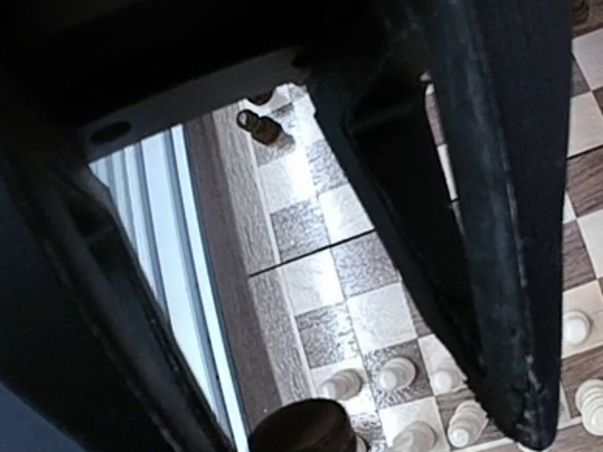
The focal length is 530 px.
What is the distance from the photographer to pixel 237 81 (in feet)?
0.301

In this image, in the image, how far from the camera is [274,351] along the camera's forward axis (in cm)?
28.3

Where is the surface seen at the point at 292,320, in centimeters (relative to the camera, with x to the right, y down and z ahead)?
(-0.5, 5.1, 28.0)

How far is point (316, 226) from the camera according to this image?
0.924 feet

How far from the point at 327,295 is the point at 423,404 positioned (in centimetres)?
7.5

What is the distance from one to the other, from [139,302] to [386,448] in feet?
0.687

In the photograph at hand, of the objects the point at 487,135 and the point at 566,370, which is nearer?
the point at 487,135

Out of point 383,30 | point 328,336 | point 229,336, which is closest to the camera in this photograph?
point 383,30

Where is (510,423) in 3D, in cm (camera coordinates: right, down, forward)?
(3.0, 2.9, 6.9)

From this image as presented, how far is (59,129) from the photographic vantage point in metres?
0.070

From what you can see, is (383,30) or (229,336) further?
(229,336)

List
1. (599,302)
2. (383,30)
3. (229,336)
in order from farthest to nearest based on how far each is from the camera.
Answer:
(229,336) → (599,302) → (383,30)

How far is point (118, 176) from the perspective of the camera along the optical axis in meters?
0.387

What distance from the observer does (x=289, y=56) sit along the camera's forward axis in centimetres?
8.9

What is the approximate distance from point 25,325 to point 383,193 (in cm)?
6.3

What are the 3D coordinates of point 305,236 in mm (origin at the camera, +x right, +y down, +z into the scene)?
(2, 6, 284)

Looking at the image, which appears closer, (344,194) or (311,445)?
(311,445)

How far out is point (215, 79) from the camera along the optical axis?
8.7 centimetres

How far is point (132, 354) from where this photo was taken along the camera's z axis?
4.7 cm

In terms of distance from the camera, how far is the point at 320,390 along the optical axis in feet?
0.874

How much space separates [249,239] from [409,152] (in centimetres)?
21.2

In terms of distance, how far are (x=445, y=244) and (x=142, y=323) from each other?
50mm
